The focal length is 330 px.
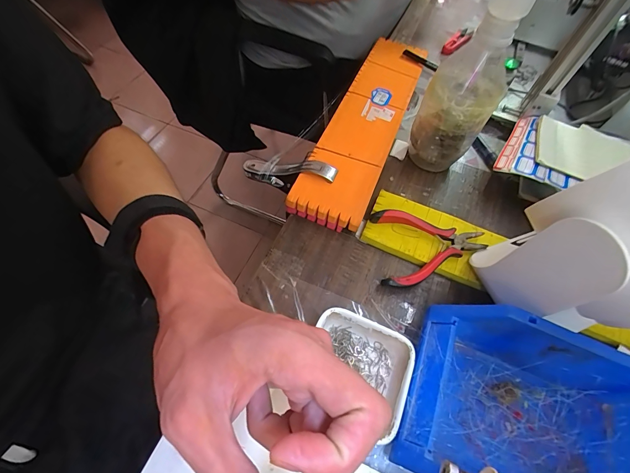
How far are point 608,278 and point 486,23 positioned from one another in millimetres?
247

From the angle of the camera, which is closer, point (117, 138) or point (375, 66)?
point (117, 138)

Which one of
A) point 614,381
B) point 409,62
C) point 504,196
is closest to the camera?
point 614,381

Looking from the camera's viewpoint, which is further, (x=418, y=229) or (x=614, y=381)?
(x=418, y=229)

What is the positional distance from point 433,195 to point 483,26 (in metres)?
0.171

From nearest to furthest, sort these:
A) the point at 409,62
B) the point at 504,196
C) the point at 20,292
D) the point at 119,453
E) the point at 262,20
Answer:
the point at 20,292
the point at 119,453
the point at 504,196
the point at 409,62
the point at 262,20

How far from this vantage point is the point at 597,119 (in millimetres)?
421

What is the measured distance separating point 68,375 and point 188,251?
0.246m

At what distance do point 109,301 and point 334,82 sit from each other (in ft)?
1.834

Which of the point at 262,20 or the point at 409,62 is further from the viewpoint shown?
the point at 262,20

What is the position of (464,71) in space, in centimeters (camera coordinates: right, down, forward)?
(16.0, -17.7, 34.8)

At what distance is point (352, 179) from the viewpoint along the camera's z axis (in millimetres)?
372

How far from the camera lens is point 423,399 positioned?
0.783 ft

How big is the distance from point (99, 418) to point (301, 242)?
26.8cm

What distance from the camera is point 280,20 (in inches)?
26.77

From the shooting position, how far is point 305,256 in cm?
33.2

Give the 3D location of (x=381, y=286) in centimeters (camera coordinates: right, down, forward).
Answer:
(6.6, 4.9, 32.2)

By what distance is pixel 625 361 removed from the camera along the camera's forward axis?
8.58 inches

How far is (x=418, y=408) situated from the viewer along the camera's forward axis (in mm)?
237

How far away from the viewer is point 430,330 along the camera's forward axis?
10.53 inches

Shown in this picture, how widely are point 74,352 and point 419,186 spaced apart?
1.385 ft

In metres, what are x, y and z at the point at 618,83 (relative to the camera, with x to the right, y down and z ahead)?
(0.403, -0.204, 0.432)

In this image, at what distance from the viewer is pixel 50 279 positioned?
317 mm
